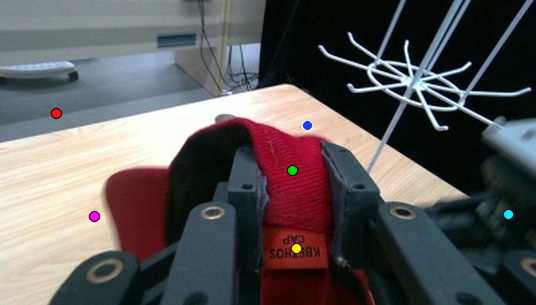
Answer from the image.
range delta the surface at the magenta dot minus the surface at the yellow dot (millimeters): 256
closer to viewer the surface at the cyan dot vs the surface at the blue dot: surface at the cyan dot
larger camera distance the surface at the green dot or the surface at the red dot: surface at the red dot
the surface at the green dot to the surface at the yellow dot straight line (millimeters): 23
